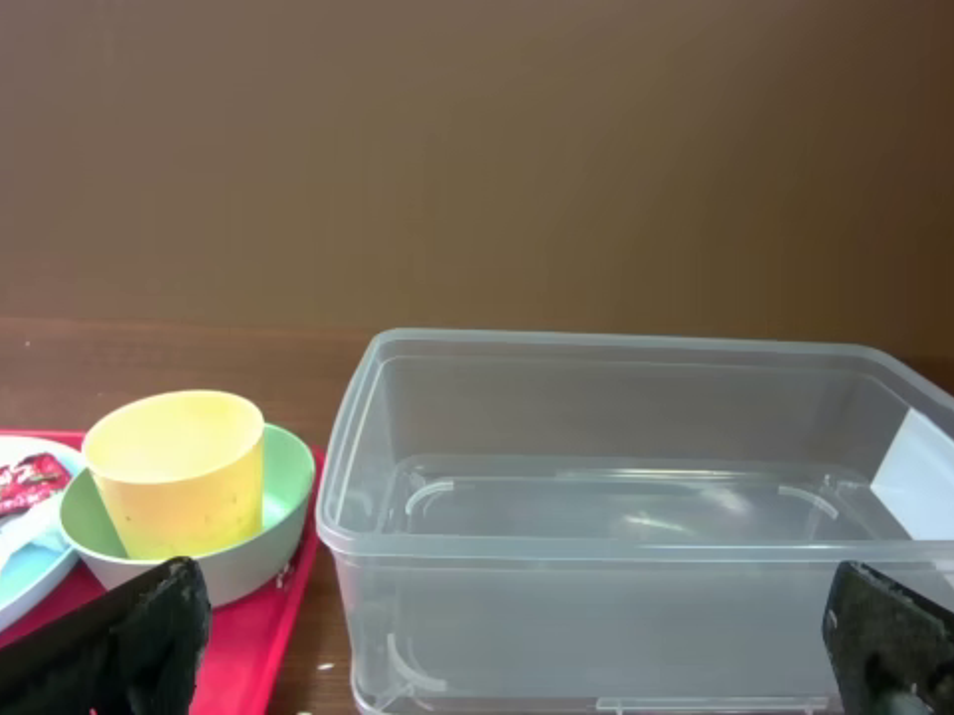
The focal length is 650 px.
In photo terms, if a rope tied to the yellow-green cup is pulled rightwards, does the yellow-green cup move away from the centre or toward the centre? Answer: toward the centre
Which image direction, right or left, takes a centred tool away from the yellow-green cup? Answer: right
